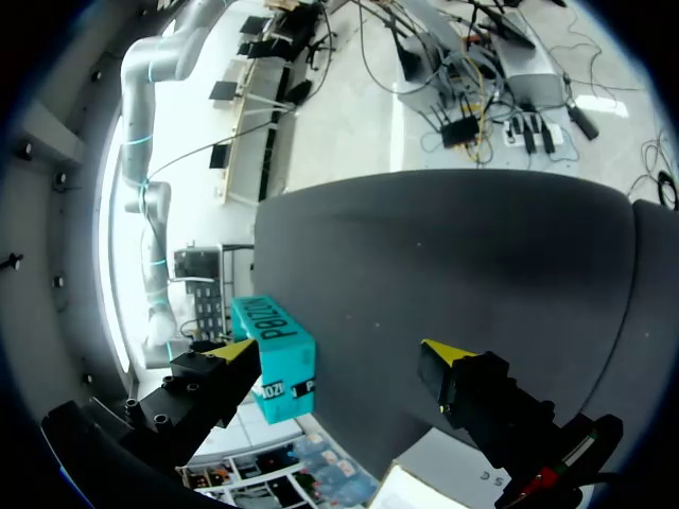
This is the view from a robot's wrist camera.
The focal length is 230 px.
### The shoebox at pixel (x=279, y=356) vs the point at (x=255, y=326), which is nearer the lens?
The shoebox at pixel (x=279, y=356)

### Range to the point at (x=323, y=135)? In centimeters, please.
194.3 cm

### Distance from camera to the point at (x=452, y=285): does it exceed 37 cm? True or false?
False

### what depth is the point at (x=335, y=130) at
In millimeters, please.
1775 mm

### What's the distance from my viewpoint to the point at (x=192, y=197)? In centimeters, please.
251.4 cm

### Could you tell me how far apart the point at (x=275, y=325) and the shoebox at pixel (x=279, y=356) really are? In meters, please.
0.132 m

